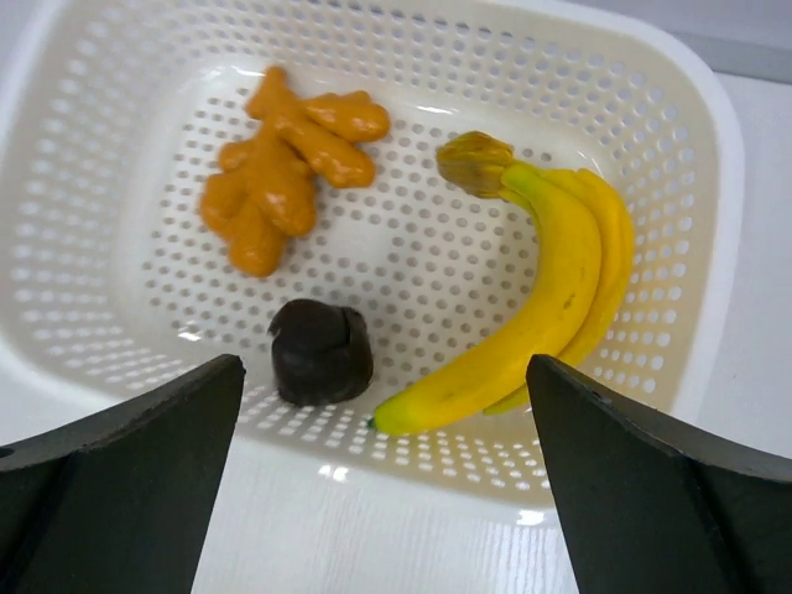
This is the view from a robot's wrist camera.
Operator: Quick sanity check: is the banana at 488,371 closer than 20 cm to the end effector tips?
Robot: yes
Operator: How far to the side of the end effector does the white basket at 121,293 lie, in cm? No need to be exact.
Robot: 17 cm to the left
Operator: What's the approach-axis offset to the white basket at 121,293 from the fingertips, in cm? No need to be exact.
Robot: 12 cm
